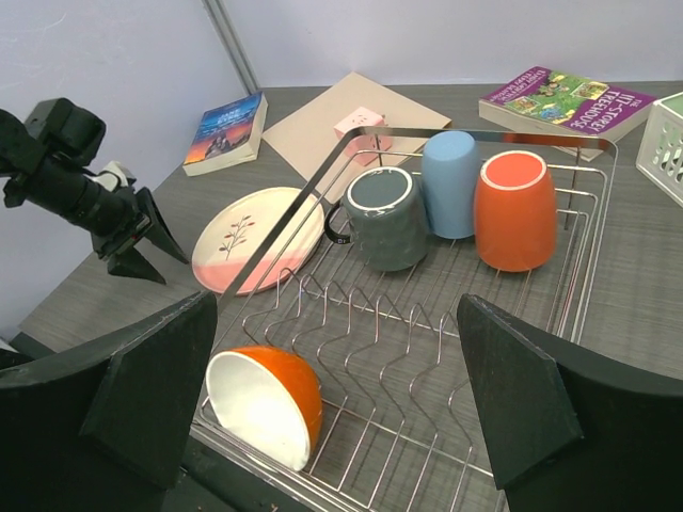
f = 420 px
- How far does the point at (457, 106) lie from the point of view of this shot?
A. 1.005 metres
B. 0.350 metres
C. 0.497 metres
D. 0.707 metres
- D
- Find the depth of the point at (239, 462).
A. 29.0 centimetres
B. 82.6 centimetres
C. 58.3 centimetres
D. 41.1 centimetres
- D
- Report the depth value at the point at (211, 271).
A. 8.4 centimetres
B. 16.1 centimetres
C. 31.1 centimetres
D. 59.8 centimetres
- D
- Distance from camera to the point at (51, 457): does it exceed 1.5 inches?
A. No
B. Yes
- B
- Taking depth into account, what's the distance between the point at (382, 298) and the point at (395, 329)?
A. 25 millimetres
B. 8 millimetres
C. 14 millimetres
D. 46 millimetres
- D
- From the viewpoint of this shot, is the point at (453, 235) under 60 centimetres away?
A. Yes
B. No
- A
